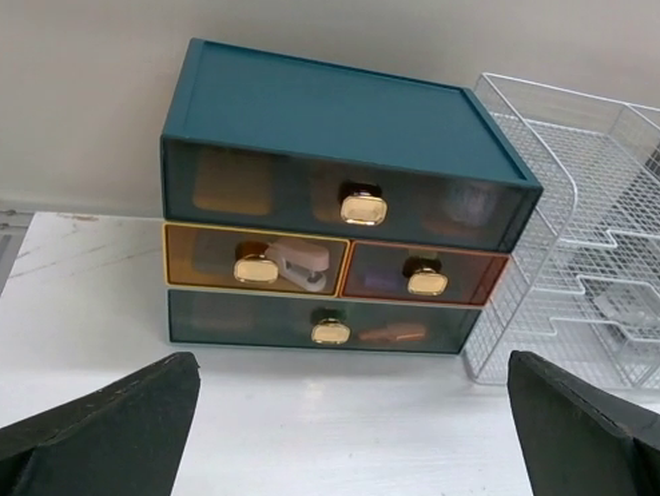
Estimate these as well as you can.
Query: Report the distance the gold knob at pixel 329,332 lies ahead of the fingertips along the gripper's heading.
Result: 9.2 inches.
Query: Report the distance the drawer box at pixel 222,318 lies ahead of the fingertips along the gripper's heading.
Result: 9.2 inches.
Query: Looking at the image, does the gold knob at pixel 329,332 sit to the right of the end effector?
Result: No.
